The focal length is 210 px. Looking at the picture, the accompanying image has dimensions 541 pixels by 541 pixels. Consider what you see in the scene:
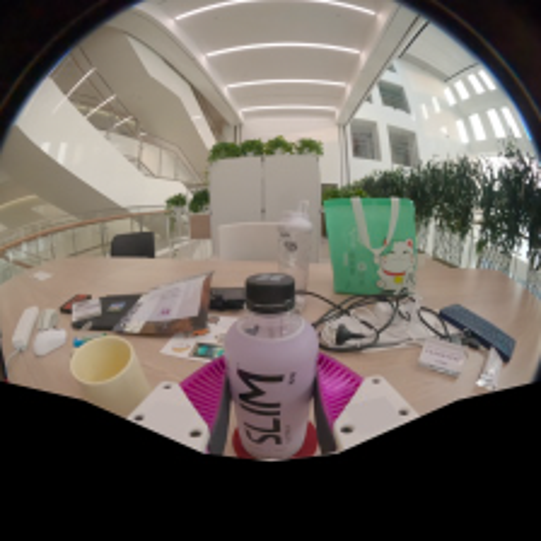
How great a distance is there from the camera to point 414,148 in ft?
15.244

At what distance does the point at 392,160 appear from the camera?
210.54 inches

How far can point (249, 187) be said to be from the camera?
2759mm

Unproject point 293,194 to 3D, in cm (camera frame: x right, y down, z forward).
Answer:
(29.0, -100.8, 271.3)

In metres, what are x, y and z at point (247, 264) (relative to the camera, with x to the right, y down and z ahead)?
(-0.100, -0.020, 0.867)

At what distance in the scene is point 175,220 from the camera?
3.190 meters

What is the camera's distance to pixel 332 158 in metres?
6.804

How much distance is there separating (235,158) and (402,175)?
113.23 inches

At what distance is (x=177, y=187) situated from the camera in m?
5.220

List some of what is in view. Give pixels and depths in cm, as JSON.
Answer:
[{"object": "bottle", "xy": [269, 375], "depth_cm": 9.2}, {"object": "counter", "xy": [146, 271], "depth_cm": 75.4}]

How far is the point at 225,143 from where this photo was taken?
8.770ft

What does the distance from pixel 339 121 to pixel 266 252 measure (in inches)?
315.95

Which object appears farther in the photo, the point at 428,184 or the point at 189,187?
the point at 189,187

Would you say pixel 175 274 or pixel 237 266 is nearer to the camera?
pixel 175 274

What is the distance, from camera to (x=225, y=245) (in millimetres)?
1007

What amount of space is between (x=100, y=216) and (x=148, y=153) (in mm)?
2099

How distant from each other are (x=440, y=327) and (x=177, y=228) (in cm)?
366.4

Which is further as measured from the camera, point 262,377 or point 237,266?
point 237,266
